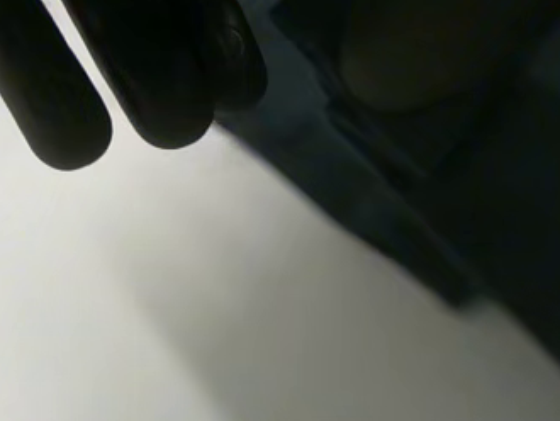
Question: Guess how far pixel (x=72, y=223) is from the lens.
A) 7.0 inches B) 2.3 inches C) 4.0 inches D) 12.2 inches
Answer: D

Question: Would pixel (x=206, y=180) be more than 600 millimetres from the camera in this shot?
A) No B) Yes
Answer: A

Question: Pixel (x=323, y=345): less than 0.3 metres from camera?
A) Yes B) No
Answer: A

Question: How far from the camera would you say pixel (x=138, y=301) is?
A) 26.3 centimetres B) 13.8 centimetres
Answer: A

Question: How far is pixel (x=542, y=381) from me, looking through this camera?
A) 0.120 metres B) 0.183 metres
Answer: B

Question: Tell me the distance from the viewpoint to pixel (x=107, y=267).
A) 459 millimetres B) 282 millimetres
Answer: B

